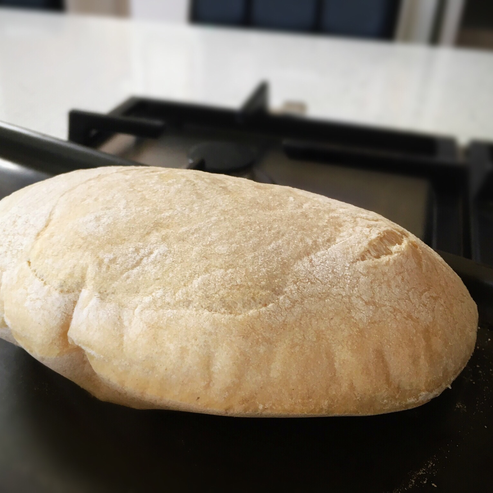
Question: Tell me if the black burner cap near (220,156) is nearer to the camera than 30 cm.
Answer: Nope.

